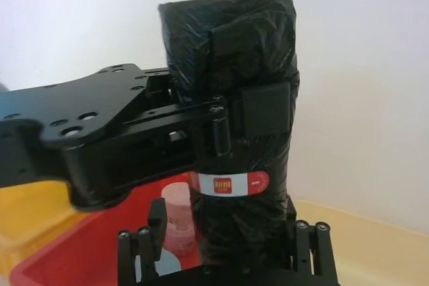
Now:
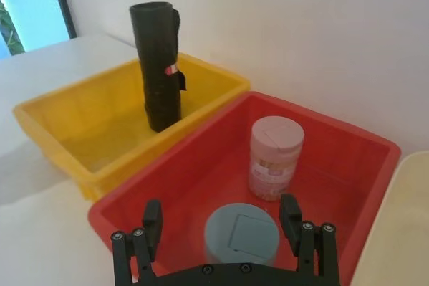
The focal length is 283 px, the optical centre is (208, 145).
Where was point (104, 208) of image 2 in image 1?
[27, 268]
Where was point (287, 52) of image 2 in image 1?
hidden
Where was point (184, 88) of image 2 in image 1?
hidden
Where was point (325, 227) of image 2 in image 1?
on the gripper
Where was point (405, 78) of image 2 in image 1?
hidden
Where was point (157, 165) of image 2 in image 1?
[79, 228]
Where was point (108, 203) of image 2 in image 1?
[30, 264]
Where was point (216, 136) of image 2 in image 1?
[132, 202]
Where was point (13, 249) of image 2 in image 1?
out of view
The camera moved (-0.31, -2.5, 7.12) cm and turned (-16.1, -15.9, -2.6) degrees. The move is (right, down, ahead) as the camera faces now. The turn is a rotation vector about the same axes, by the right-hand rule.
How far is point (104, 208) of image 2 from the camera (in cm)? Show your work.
Match in image 1: (27, 268)
Lens distortion: small
With the camera's turn undone = (27, 268) rotated by (16.1, 15.9, 2.6) degrees = (129, 168)
Shift in y = 168 − 208 = -40 px
Pixels from centre = 168 − 145 = 23 px
Depth = (focal length × move down − pixels from centre × move ahead) ÷ shift = (283 × (-2.5) − 23 × 7.12) ÷ (-40) = (-707.5 − 163.76) ÷ (-40) = -871.26 ÷ (-40) = 21.8 cm
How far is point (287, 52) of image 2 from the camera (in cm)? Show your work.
Match in image 1: hidden, so can't triangulate
Depth ≈ 38.5 cm
